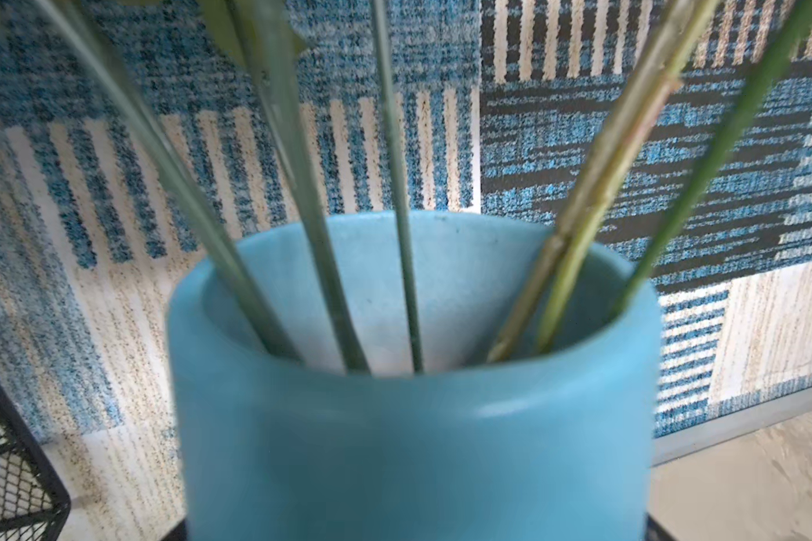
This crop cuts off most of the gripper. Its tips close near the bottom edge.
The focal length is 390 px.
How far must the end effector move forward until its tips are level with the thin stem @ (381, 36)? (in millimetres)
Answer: 154 mm.
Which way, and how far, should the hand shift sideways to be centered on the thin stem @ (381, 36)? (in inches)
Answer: Left by 0.5 in.
